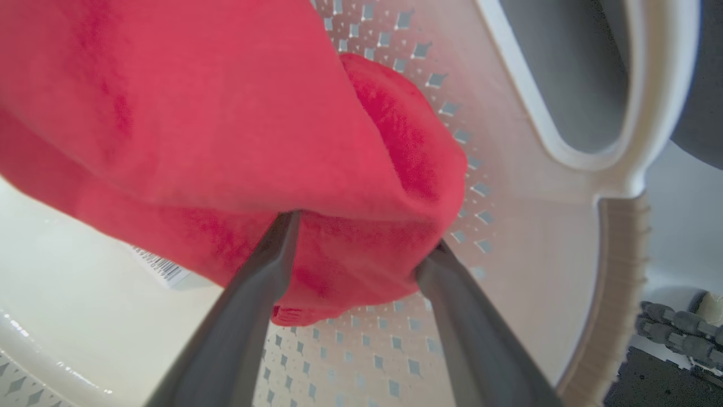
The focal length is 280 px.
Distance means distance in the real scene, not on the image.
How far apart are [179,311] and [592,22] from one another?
1.339 feet

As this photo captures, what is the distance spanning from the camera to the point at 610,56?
0.800ft

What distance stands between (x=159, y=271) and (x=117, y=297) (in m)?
0.033

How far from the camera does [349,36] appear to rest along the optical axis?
0.392 ft

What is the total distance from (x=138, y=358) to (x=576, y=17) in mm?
450

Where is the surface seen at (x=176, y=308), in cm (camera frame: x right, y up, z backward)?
(-12.8, -7.9, -18.5)

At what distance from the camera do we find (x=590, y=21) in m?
0.237

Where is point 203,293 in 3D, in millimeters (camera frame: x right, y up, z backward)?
(-110, -69, -188)

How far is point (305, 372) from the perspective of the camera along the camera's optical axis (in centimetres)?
14.1

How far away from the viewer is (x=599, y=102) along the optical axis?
0.932 ft

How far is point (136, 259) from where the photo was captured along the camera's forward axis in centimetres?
17.3

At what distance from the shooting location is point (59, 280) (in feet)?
0.534

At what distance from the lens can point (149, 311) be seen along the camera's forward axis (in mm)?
181

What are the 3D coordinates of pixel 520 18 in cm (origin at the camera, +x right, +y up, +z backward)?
(14.2, 15.8, -24.2)

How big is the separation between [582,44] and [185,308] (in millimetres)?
408

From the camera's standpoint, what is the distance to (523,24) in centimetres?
24.3
